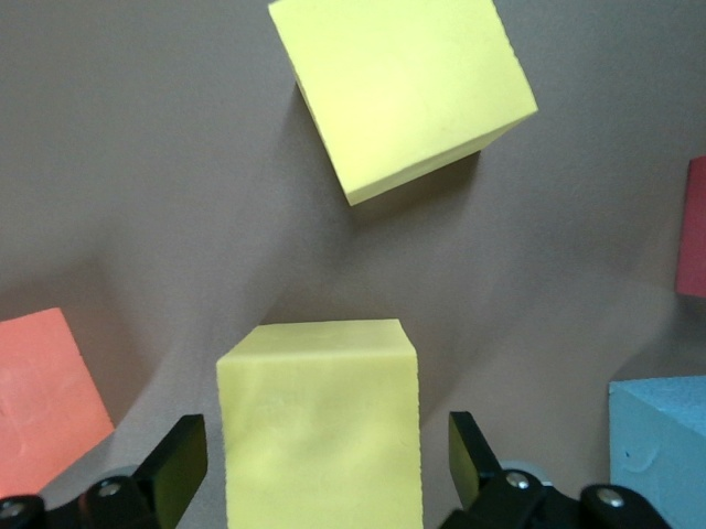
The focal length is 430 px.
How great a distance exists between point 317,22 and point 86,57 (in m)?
0.122

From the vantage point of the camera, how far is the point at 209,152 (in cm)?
18.5

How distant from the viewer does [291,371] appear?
130 mm

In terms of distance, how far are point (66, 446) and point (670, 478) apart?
230mm

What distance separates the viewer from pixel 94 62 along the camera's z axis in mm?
183

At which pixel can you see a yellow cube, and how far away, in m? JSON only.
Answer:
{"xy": [321, 435], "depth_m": 0.131}

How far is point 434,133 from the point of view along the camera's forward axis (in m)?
0.126

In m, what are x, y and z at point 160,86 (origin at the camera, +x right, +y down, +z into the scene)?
(-0.084, -0.078, 0.183)

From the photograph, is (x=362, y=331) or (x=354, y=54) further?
(x=362, y=331)

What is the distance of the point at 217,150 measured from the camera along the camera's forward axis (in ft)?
0.606

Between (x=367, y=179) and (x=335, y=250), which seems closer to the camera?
(x=367, y=179)

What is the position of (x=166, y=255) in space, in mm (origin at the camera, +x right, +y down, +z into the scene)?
(-84, -5, 188)

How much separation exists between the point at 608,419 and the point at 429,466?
0.274 feet

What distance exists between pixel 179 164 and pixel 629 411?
0.219m

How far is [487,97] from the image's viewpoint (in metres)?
0.125

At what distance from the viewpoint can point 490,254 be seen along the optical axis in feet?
0.612

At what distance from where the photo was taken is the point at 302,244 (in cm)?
18.7

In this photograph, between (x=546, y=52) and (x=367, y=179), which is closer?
(x=367, y=179)
